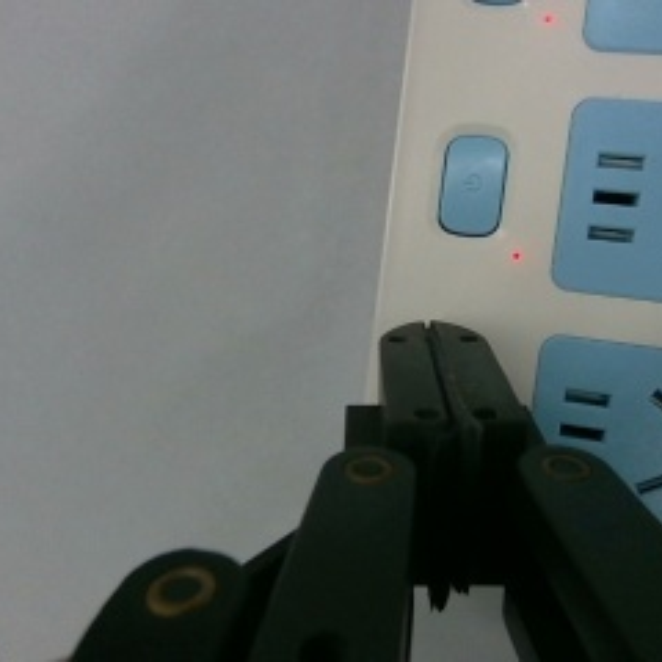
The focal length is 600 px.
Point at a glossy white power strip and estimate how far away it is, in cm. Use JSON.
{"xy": [503, 70], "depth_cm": 10.8}
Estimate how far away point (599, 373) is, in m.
0.108
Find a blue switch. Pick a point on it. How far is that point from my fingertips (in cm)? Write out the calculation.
Where the fingertips would meet: at (431, 371), depth ≈ 11.4 cm
Blue switch: at (467, 208), depth ≈ 11.1 cm
Forward = object depth - fingertip depth = 11.1 - 11.4 = -0.3 cm
Right of the fingertips ≈ 0.6 cm
Down from the fingertips ≈ -3.0 cm
Straight-line distance = sqrt(forward^2 + right^2 + down^2) = sqrt((-0.3)^2 + 0.6^2 + (-3.0)^2) = 3.1 cm
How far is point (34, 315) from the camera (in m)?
0.164
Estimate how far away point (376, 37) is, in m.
0.143
